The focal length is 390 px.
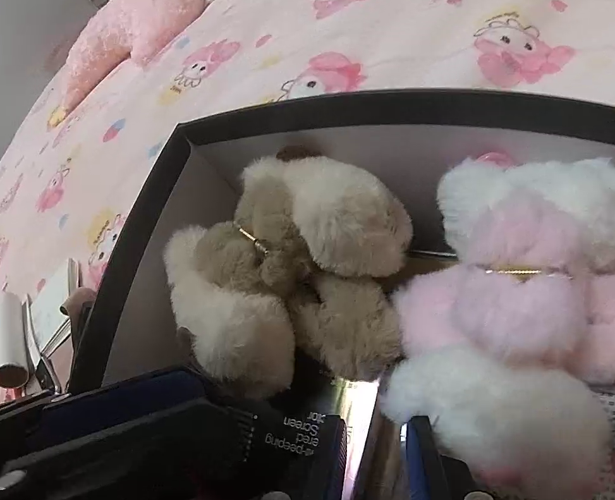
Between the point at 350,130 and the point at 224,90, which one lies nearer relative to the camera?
the point at 350,130

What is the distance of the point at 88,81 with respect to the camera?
1.918 feet

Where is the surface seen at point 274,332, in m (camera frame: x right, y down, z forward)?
(-0.012, 0.029, 0.136)

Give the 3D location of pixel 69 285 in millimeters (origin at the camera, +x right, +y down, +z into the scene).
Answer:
(-228, 21, 321)

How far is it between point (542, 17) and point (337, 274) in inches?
10.95

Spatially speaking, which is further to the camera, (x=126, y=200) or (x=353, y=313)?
(x=126, y=200)

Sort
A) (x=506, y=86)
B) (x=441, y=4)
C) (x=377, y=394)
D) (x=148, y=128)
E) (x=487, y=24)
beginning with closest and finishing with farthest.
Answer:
(x=377, y=394), (x=506, y=86), (x=487, y=24), (x=441, y=4), (x=148, y=128)

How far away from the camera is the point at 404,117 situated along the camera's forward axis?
0.132 meters

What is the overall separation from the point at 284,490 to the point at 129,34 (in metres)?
0.652

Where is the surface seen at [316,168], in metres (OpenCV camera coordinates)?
(0.003, -0.031, 0.145)

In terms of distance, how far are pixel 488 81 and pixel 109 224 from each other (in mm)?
337

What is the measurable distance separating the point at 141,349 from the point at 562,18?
14.46 inches

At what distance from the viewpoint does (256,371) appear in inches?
5.32

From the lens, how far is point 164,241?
0.569ft

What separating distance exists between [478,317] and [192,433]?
3.05 inches

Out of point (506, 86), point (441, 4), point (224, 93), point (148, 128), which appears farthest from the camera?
point (148, 128)

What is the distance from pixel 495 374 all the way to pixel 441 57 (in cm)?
23.3

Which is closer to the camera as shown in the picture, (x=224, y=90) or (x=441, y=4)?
(x=441, y=4)

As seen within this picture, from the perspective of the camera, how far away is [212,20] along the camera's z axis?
1.434ft

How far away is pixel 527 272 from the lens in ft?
0.302

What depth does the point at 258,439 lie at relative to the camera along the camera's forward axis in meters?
0.154

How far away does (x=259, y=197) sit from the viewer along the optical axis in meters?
0.150

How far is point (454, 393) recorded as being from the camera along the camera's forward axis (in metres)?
0.094
